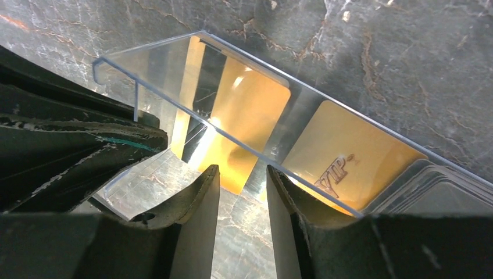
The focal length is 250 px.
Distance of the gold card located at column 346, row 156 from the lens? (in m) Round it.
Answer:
0.13 m
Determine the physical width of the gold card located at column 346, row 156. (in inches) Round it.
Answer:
2 in
